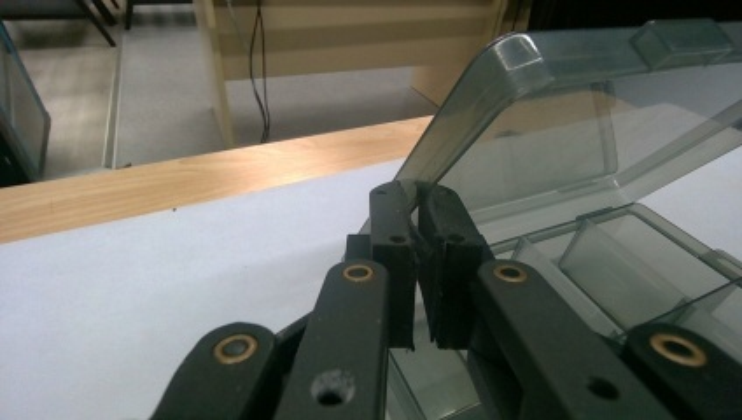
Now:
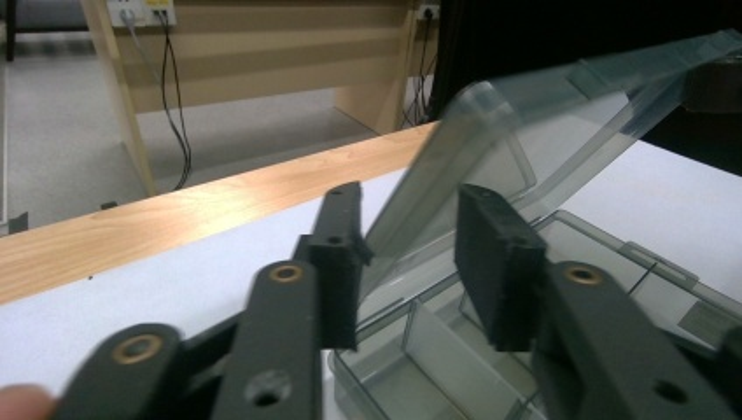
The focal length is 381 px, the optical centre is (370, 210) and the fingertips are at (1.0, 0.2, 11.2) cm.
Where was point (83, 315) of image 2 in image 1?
[166, 239]
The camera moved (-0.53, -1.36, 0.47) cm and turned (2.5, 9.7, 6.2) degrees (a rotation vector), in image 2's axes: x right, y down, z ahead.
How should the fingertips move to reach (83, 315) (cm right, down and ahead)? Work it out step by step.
In image 1: (166, 239)
Lens distortion: small
Corrected for the turn = (166, 239) rotated by (-2.5, -9.7, -6.2) degrees = (78, 289)
Disparity in y = 289 - 315 = -26 px
Pixels from centre = 289 - 210 = 79 px
Depth = (focal length * move down - pixels from centre * move ahead) / disparity = (381 * (-1.36) - 79 * 0.47) / (-26) = (-518.16 - 37.13) / (-26) = -555.29 / (-26) = 21.4 cm
Right of the camera: about -16.4 cm
Down from the camera: about 6.0 cm
Offset = (right, down, depth) - fingertips = (-16.4, 6.0, 21.4) - (1.0, 0.2, 11.2) = (-17.4, 5.8, 10.2) cm
Between the fingers? no
